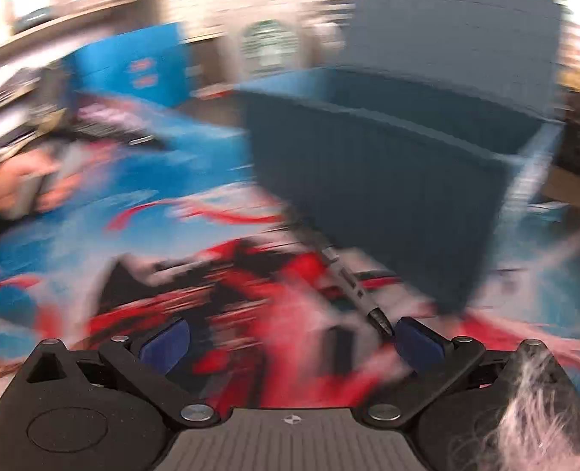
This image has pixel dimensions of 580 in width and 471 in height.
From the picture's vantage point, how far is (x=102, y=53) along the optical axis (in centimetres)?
42.6

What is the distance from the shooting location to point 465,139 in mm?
205

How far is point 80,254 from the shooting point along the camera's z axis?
240 mm

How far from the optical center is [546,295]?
15.5 cm

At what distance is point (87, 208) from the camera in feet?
1.00

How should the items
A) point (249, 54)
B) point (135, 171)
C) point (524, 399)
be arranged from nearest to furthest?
point (524, 399)
point (135, 171)
point (249, 54)

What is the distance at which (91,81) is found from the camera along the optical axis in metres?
0.43

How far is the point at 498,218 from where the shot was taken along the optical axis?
111mm

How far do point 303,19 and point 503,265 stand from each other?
438 millimetres

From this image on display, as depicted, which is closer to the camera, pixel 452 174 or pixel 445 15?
pixel 452 174

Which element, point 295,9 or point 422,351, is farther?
point 295,9

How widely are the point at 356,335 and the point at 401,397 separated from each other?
10.0 centimetres

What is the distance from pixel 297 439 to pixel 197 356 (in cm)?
12.3

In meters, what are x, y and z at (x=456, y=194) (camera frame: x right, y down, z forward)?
(0.072, -0.018, 0.125)

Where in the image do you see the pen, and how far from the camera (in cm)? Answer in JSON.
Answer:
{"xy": [353, 289], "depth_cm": 17.4}

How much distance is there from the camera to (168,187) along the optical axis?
12.22 inches

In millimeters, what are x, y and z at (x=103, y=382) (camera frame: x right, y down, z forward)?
(-54, 43, 74)

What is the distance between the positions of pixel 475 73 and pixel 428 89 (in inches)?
1.65

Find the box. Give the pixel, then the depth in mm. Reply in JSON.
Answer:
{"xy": [387, 166], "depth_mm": 152}
